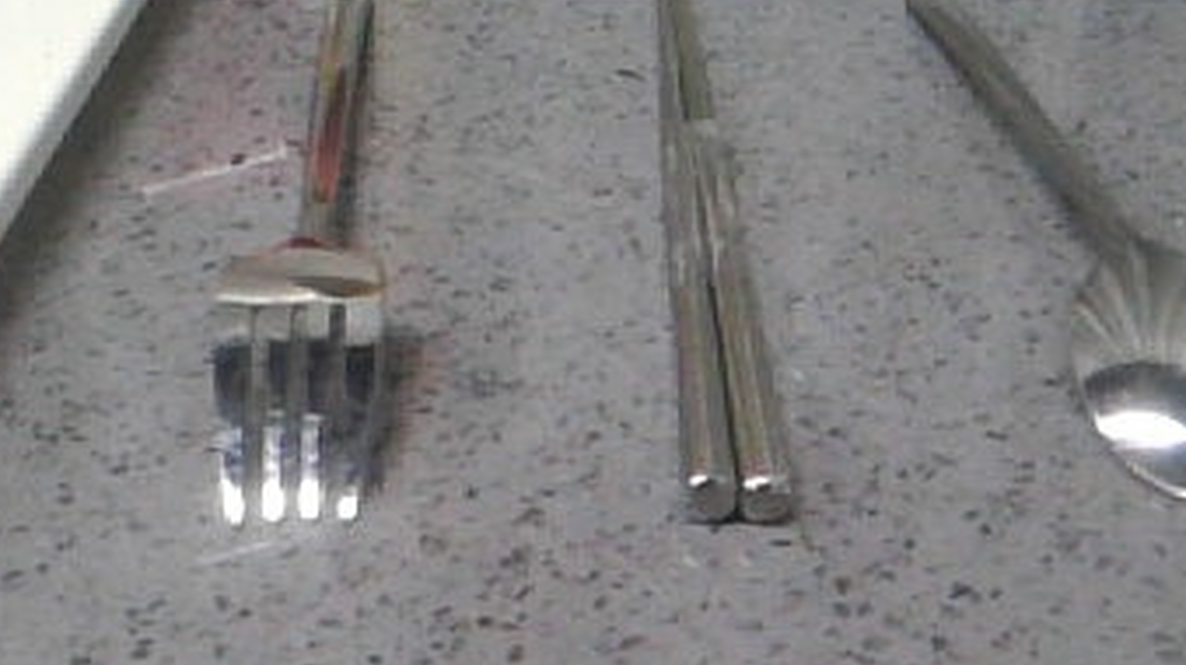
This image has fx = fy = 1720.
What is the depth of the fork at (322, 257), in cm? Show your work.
True size: about 1.8 cm
Opposite edges: (239, 257), (372, 257)
Size in pixels = 372 - 239 = 133 px
Distance from the camera = focal length * true size / size in pixels = 1720 * 1.8 / 133 = 23.3 cm
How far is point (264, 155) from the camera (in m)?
0.310
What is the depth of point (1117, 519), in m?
0.229
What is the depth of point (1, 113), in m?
0.316
